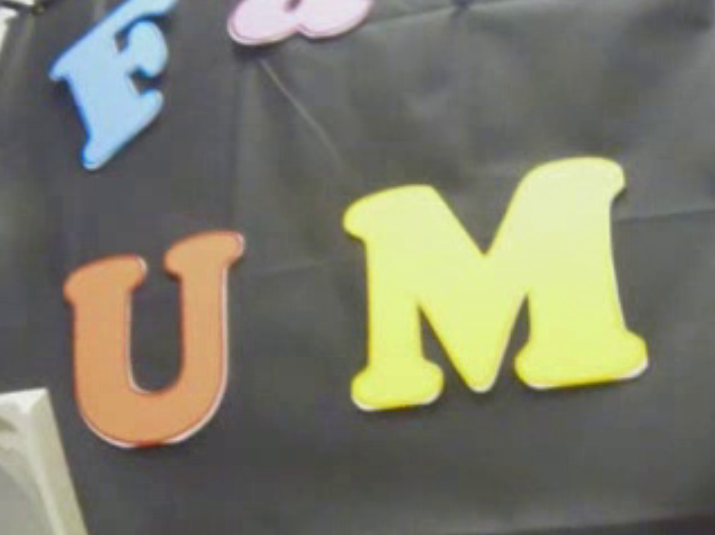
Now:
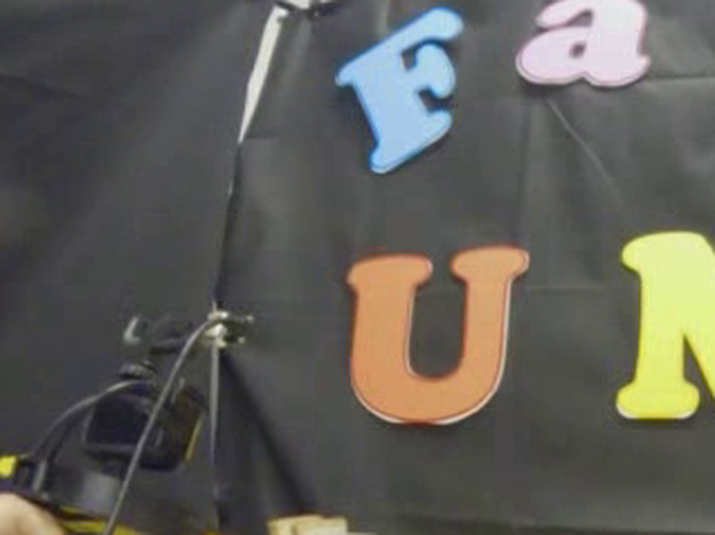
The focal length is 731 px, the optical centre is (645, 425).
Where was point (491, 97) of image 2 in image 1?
[203, 68]
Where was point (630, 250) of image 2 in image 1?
[352, 215]
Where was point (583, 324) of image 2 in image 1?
[307, 307]
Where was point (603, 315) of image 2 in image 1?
[328, 294]
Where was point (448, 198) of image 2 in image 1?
[160, 186]
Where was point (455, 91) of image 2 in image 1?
[166, 66]
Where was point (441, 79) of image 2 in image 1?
[153, 56]
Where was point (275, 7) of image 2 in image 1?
[0, 9]
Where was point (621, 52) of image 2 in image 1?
out of view
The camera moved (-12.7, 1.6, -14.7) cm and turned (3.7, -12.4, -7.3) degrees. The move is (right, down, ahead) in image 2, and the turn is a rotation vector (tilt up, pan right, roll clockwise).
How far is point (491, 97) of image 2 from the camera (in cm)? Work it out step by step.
Match in image 1: (203, 68)
Lens distortion: too large to triangulate
Depth ≈ 111.3 cm
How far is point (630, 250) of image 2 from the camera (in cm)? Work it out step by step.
Match in image 1: (352, 215)
Lens distortion: too large to triangulate
Depth ≈ 105.1 cm
